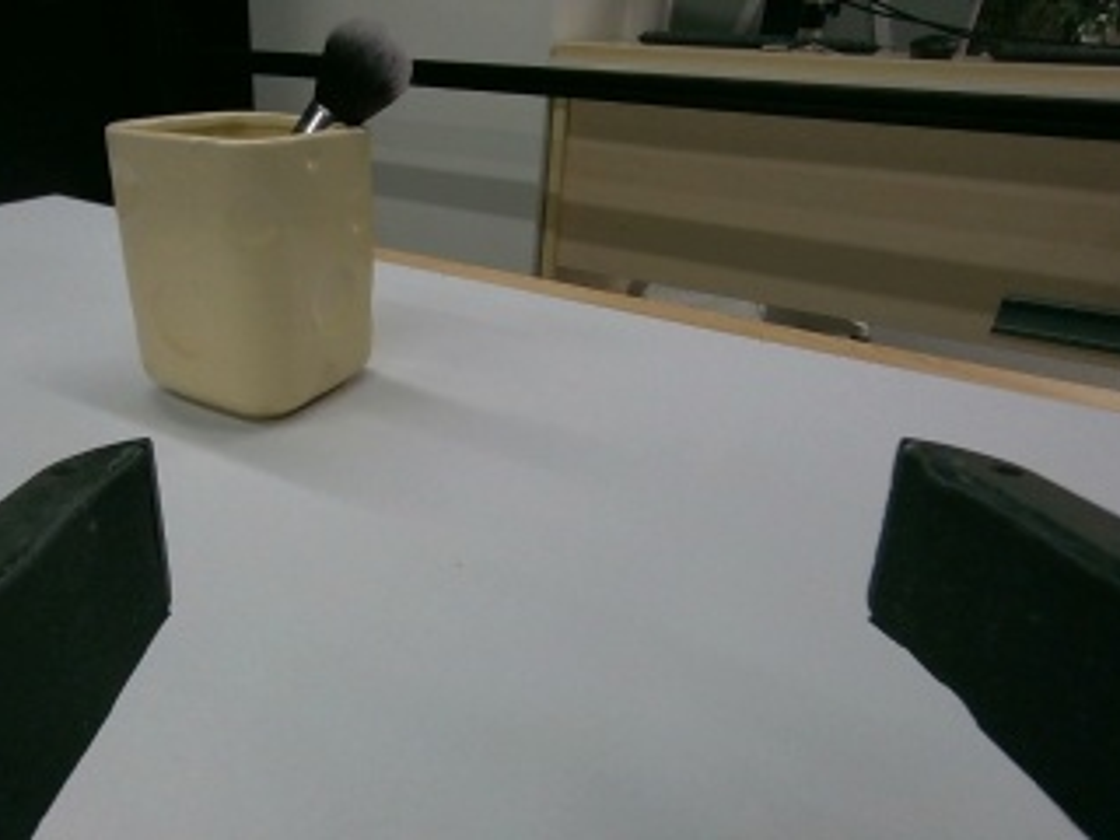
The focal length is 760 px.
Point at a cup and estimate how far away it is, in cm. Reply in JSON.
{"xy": [243, 194], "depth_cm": 26.3}
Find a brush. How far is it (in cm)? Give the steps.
Pixel: (365, 61)
Opposite edges: (319, 71), (392, 97)
Apparent size = sqrt((392 - 319)^2 + (97 - 71)^2) = 77 px
True size: about 3.0 cm
Distance = focal length * true size / apparent size = 760 * 3.0 / 77 = 29.6 cm
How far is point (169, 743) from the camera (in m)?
0.173
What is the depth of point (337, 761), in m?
0.170
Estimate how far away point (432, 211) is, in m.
1.640
